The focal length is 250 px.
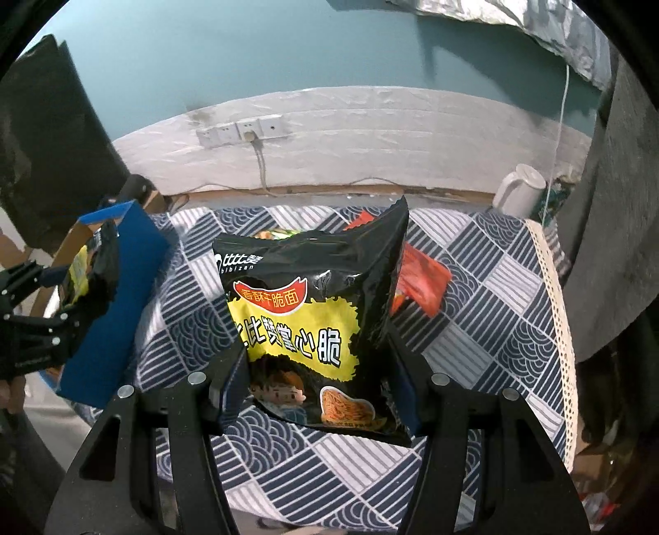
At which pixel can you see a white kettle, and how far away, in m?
(519,189), 0.583 m

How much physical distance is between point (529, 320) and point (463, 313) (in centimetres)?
10.1

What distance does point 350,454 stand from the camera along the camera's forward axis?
8.15 inches

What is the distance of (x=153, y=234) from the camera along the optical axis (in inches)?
14.06

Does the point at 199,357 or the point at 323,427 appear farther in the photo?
the point at 199,357

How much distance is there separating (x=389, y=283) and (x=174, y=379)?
30.3 centimetres

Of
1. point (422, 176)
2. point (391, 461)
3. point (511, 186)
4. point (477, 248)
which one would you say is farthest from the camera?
point (422, 176)

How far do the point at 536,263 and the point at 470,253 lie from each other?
116mm

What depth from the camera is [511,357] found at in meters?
0.23

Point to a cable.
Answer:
(249, 135)

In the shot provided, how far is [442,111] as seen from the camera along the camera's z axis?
23.55 inches

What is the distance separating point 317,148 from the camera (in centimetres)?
80.0

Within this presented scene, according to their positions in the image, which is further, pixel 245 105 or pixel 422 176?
pixel 422 176

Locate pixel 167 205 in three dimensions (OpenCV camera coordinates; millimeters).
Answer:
(-745, -301, 1070)

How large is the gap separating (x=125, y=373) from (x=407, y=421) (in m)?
0.39

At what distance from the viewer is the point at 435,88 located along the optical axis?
54.0 centimetres

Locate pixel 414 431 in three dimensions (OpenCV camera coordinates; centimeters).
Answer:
(2.9, 5.0, 6.1)

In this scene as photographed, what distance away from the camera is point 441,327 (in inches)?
10.97

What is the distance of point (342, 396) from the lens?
0.09 metres
